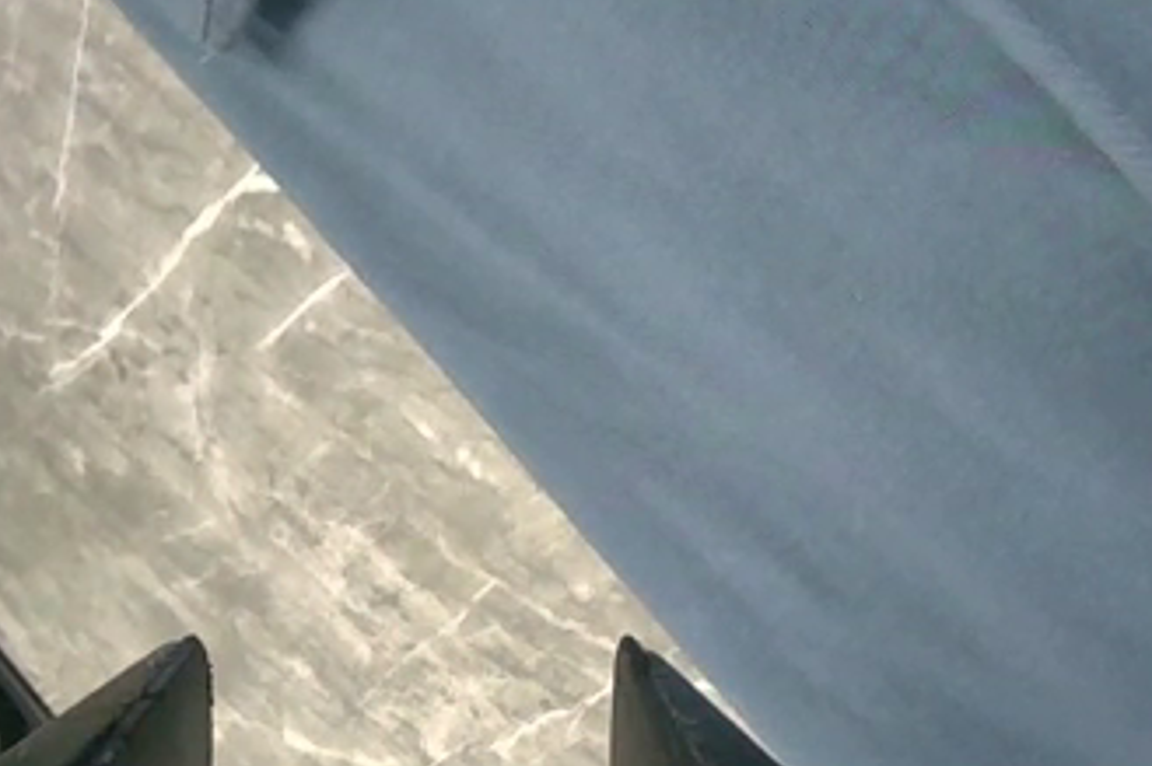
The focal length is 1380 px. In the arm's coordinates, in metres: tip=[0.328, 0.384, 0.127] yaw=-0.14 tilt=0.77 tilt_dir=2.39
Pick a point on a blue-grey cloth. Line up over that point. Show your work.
Blue-grey cloth: pixel (936, 127)
Going straight down, the gripper lands at: (842, 384)
Gap right in the picture ≈ 0.009 m
Gap up in the picture ≈ 0.043 m
Picture right, in the arm's axes = (cos(yaw), sin(yaw)) = (cos(-0.14), sin(-0.14)) = (0.990, -0.140)
Picture up, in the arm's axes = (-sin(yaw), cos(yaw)) = (0.140, 0.990)
Move = gap right × picture right + gap up × picture up = 0.009 × (0.990, -0.140) + 0.043 × (0.140, 0.990) = (0.015, 0.041) m
Goal = tip + move = (0.328, 0.384) + (0.015, 0.041) = (0.343, 0.425) m
Distance to move = √(0.015² + 0.041²) = 0.044 m
Lined up to begin with (within 0.02 m)? 0.044 ≥ 0.02, so no
